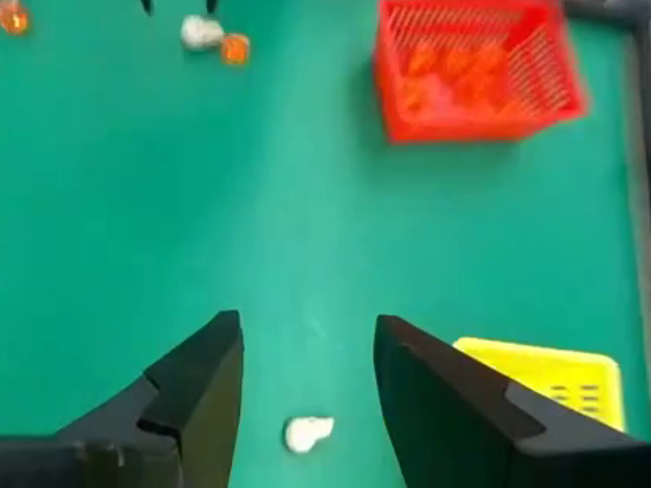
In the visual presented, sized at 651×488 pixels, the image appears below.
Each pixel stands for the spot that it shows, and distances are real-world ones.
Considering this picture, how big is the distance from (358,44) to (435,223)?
0.171m

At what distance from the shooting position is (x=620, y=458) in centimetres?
4.4

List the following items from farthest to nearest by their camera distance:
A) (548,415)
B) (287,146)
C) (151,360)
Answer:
(287,146) → (151,360) → (548,415)

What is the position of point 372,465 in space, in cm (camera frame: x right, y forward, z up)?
(3.0, 34.8, -14.9)

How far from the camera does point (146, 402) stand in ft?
0.213

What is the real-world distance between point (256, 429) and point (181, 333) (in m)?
0.082

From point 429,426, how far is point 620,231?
44.6 centimetres

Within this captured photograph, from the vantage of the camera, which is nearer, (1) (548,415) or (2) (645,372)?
(1) (548,415)

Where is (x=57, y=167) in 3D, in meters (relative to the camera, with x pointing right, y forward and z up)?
(-0.199, 0.356, 0.057)

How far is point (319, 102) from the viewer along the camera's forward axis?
425mm

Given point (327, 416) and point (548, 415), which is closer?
point (548, 415)

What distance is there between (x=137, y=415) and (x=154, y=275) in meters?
0.305

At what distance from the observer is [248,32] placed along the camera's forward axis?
16.87 inches

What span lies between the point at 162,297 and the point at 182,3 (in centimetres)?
25.3

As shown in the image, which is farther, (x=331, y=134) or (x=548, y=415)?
(x=331, y=134)

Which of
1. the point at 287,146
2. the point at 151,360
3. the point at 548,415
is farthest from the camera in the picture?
the point at 287,146

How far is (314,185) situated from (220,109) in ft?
0.320

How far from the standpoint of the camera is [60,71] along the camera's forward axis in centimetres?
37.8

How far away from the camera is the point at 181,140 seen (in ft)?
1.266

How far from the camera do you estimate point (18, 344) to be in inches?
12.35

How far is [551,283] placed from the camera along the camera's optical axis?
42.9cm

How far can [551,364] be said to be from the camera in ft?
1.146

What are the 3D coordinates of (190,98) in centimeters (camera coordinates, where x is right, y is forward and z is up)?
(-10.9, 39.8, 11.7)
